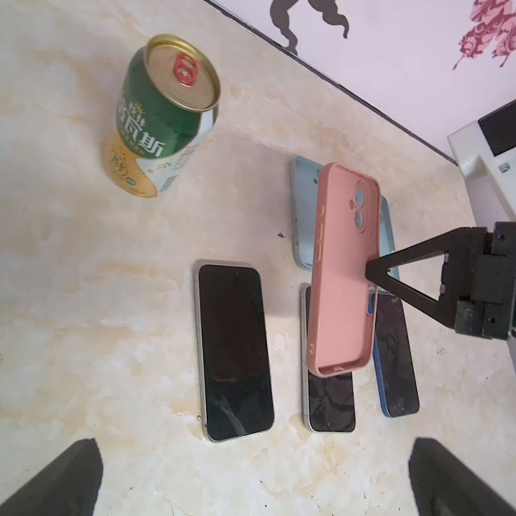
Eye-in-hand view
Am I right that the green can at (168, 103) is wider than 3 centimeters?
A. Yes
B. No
A
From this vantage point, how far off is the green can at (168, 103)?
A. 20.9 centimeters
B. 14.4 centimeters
A
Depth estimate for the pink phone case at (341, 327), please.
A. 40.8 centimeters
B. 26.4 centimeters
B
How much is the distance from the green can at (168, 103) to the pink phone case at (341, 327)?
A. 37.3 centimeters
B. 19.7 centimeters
B
